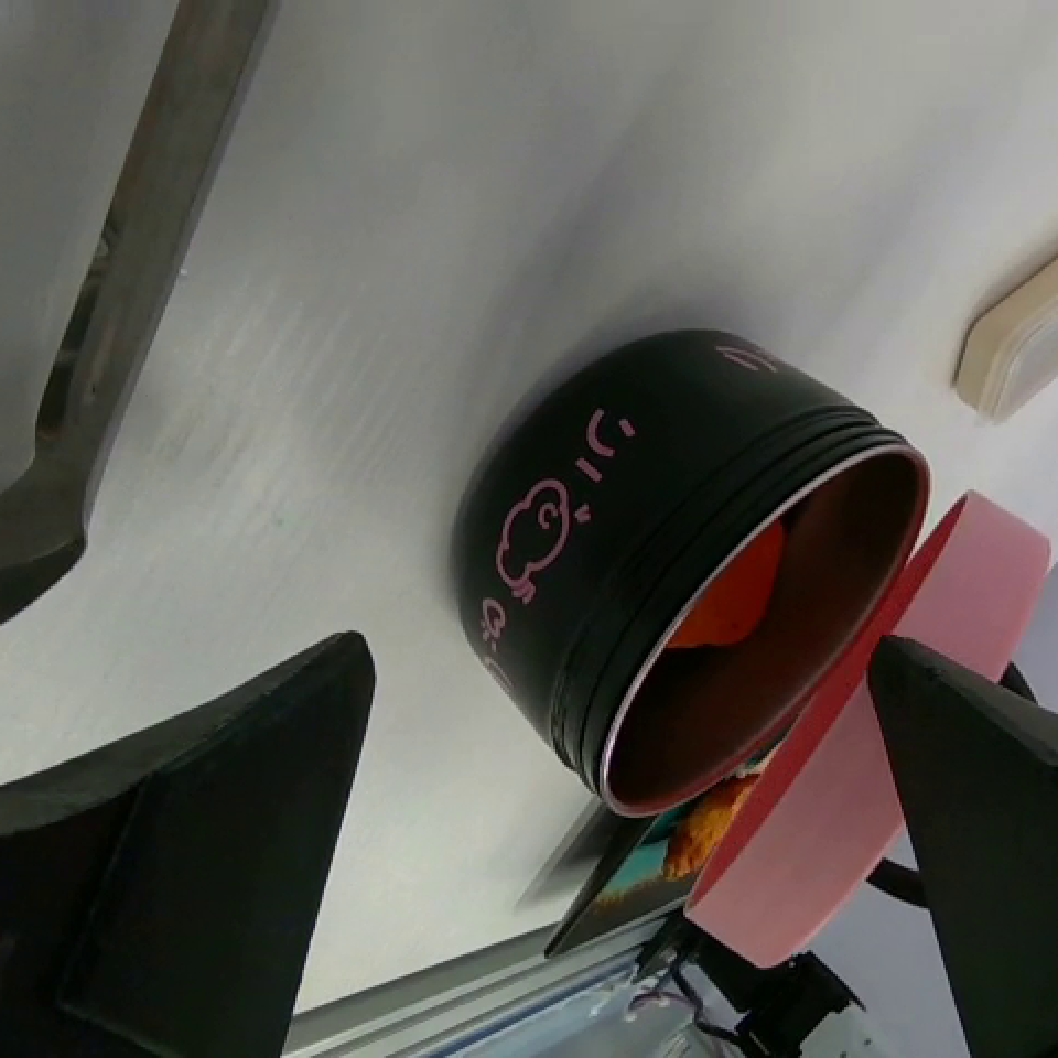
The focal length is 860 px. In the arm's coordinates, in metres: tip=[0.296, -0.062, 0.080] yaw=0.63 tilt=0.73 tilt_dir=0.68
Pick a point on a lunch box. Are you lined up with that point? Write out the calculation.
Lunch box: pixel (567, 552)
Spot straight below the gripper: (403, 436)
Offset right in the image ≈ 0.013 m
Offset up in the image ≈ -0.016 m
Image right, in the arm's axes = (cos(yaw), sin(yaw)) = (cos(0.63), sin(0.63)) = (0.808, 0.589)
Image up, in the arm's axes = (-sin(yaw), cos(yaw)) = (-0.589, 0.808)
Move = offset right × image right + offset up × image up = 0.013 × (0.808, 0.589) + (-0.016) × (-0.589, 0.808) = (0.020, -0.005) m
Target = tip + move = (0.296, -0.062) + (0.020, -0.005) = (0.316, -0.067) m
Length of the move = √(0.020² + (-0.005)²) = 0.021 m
Lined up (within 0.02 m)? 0.021 ≥ 0.02, so no
